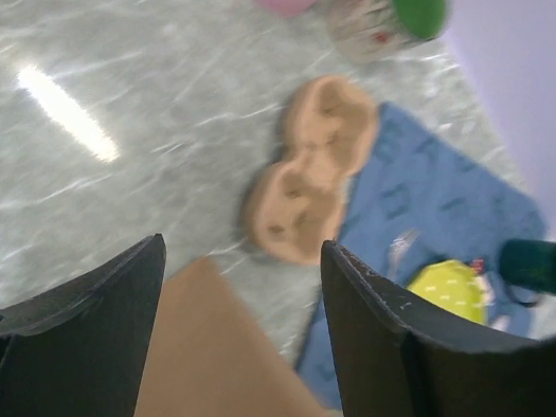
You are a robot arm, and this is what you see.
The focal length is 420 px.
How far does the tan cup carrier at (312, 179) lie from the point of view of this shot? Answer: 46.0 cm.
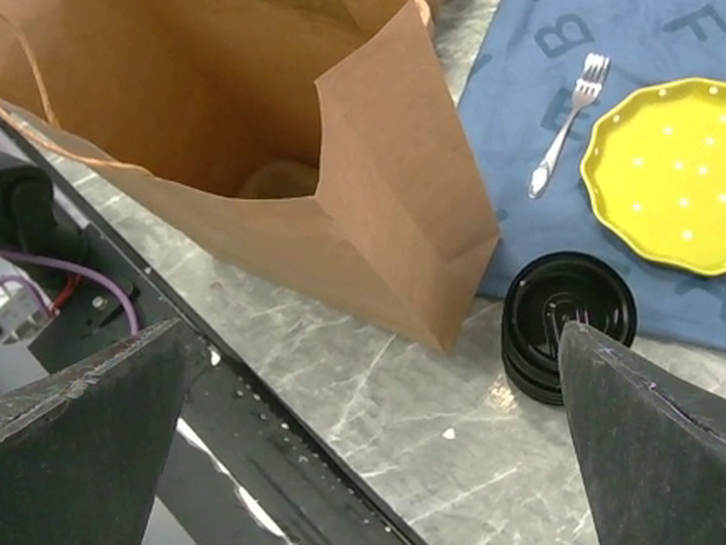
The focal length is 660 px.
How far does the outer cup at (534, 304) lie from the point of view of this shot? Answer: 46.0 cm.
